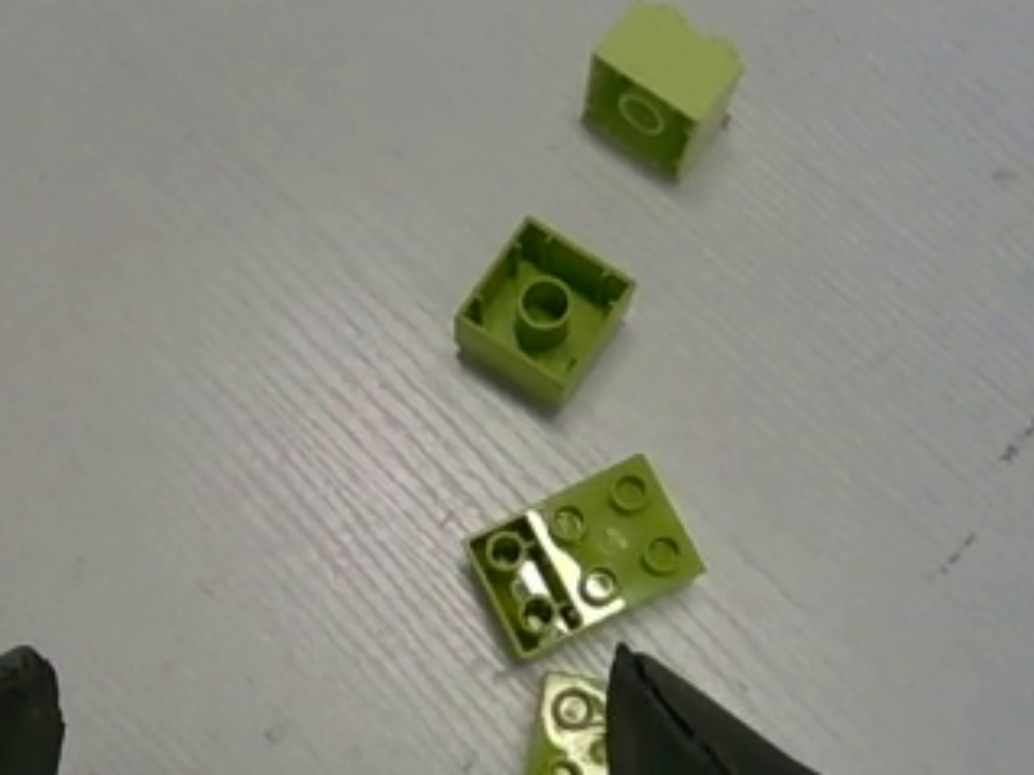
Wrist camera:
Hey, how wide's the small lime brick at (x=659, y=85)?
1.4 inches
